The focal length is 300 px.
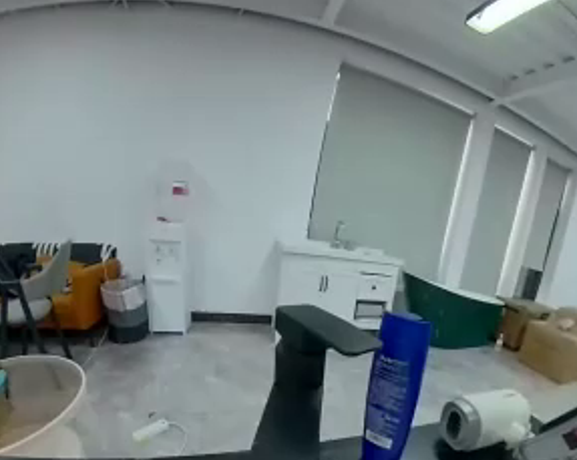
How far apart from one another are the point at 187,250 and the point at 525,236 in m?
3.493

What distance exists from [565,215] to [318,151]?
3.202 m

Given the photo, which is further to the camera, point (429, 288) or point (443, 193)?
point (443, 193)

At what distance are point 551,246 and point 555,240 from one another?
0.101m

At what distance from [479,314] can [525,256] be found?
4.772 feet

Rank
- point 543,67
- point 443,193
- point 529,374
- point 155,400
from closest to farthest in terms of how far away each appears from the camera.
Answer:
1. point 155,400
2. point 529,374
3. point 543,67
4. point 443,193

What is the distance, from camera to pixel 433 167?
2.912m

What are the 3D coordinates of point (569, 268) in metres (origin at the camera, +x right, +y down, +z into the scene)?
(3.689, 0.242, 2.939)

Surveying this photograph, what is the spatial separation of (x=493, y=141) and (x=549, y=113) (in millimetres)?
739

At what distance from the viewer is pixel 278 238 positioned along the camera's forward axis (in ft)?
9.150

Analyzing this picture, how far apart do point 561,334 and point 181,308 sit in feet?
10.146

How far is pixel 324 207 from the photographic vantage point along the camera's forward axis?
9.341 ft

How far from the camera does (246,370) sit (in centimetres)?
189.3

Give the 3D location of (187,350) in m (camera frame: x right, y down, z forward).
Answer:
(-0.745, 0.781, 2.161)

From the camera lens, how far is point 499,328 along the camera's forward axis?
2417mm

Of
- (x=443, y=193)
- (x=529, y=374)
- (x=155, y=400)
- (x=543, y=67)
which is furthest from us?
(x=443, y=193)

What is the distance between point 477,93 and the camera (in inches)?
112.11

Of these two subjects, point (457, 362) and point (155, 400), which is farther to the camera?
point (457, 362)

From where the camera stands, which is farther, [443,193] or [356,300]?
[443,193]

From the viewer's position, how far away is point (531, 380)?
1.634 metres

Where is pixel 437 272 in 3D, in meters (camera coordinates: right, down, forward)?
(1.541, 0.391, 2.984)

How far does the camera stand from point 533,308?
7.432ft

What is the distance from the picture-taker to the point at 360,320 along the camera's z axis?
7.850 ft
